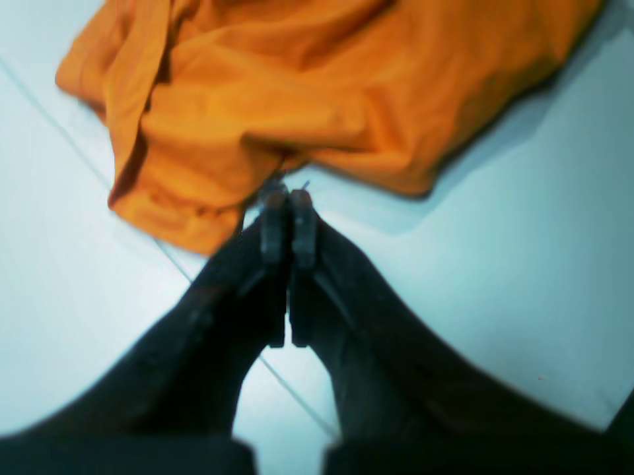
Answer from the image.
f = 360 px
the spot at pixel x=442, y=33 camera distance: 8.7 in
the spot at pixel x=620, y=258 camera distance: 10.0 in
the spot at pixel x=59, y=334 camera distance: 8.9 in
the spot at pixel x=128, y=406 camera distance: 2.0 in
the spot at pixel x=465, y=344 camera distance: 9.3 in
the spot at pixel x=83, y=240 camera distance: 9.6 in
